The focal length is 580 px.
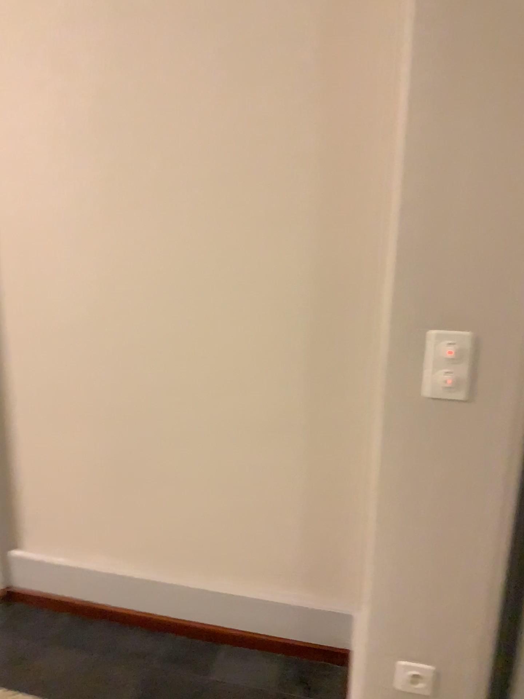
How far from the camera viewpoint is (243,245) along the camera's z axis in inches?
66.7

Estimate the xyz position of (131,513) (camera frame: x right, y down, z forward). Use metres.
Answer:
(-0.45, 0.59, 1.99)

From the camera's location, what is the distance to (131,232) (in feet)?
5.74

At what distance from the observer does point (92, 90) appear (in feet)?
5.49

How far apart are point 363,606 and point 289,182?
110 cm

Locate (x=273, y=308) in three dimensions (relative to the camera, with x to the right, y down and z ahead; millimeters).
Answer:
(36, -99, 1723)

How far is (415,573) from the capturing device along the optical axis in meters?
1.32

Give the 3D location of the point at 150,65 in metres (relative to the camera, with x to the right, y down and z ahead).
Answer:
(-0.31, -0.78, 1.63)

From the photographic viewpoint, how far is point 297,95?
156 centimetres

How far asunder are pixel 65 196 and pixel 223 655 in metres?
1.56

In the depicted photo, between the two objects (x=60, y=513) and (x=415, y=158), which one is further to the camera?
(x=60, y=513)

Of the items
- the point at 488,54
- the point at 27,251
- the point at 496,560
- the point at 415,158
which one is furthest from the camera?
the point at 27,251

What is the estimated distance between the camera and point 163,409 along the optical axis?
188cm

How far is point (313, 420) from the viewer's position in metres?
1.79

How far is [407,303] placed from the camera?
1.17 metres

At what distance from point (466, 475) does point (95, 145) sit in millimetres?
1350

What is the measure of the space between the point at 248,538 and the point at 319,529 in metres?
0.24

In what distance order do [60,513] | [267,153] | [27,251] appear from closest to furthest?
[267,153]
[27,251]
[60,513]

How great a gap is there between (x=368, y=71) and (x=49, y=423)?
148 cm

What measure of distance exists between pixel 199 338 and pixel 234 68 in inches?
30.4

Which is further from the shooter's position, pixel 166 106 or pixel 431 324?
pixel 166 106

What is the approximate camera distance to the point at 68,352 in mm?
1891

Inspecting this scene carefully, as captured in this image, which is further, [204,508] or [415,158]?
[204,508]
